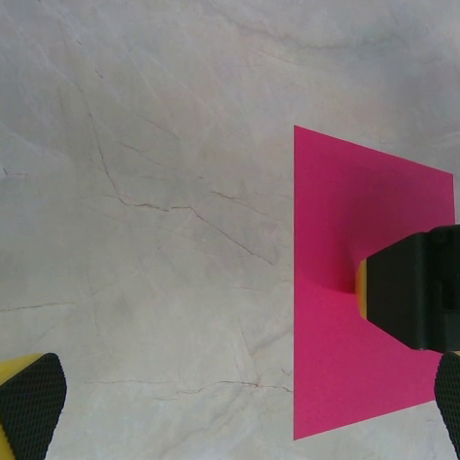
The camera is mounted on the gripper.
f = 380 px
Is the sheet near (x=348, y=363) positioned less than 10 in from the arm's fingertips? yes
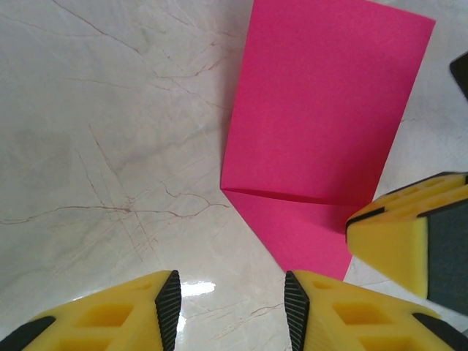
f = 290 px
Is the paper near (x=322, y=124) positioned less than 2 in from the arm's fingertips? no
